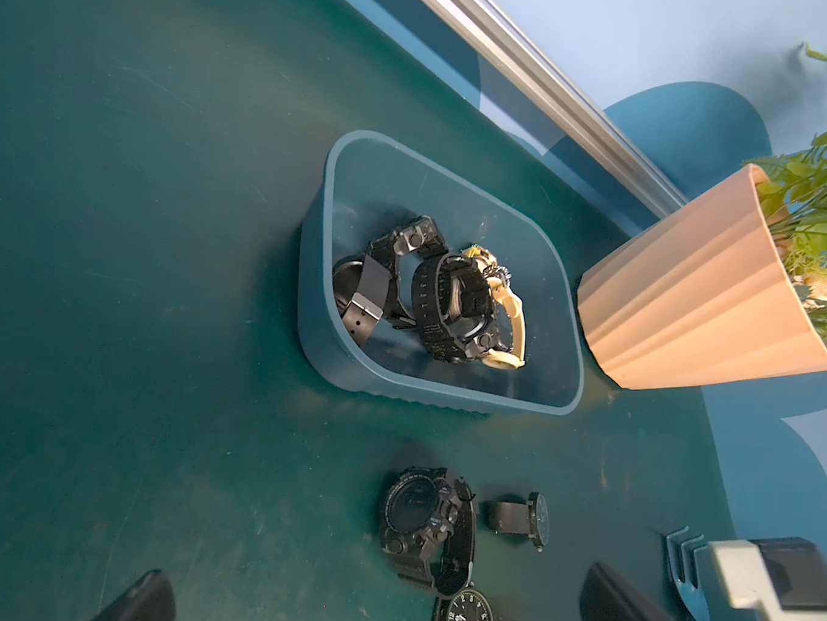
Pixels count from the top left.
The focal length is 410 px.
Tell me whether the peach flowerpot at (690,308) needs to go down or up in the image to reach the chunky black watch at (516,518).
=> down
To get the chunky black watch at (516,518) over to the peach flowerpot at (690,308), would it have to go right or left in the image?
=> right
Looking at this image, if the gripper moves 200 mm forward, will the fingertips travel beyond the peach flowerpot at (690,308)?
=> no
